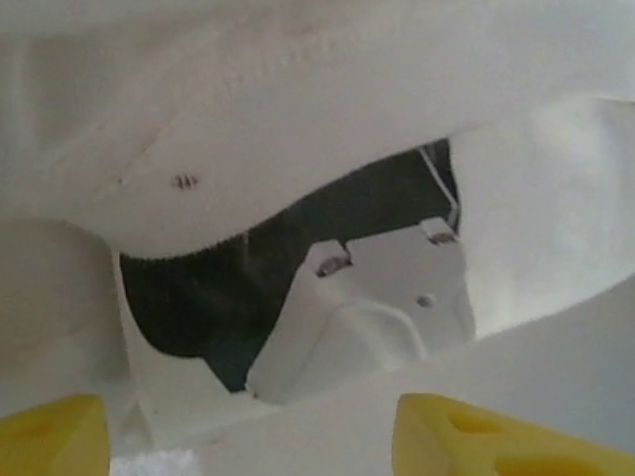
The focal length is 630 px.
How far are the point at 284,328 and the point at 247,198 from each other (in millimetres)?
25

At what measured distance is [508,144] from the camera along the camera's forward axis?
4.80 inches

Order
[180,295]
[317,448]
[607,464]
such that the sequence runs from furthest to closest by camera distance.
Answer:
[317,448]
[180,295]
[607,464]

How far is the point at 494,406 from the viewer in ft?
0.618

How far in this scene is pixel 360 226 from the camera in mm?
106

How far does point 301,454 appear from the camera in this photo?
14.2 centimetres

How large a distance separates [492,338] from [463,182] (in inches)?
3.13

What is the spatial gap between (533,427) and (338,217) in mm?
41

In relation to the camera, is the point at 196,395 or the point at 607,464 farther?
the point at 196,395

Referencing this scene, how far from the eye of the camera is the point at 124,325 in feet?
0.330

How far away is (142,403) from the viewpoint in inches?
4.24

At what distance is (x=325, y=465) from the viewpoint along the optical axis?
148 millimetres

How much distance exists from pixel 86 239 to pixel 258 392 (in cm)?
3.9

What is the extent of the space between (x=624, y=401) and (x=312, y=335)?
0.188m

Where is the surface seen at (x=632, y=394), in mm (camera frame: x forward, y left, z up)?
(253, -117, -58)

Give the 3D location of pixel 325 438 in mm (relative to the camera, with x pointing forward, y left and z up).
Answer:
(146, -1, -45)

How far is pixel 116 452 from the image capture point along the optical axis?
0.112 m

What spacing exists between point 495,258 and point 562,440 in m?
0.051

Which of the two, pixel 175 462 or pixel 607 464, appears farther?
pixel 175 462

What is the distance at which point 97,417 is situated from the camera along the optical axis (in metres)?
0.087

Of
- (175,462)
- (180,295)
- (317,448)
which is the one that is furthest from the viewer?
(317,448)

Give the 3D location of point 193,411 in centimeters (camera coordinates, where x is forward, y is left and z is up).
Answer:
(10.9, 2.2, -3.0)

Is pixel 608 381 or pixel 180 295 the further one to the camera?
pixel 608 381
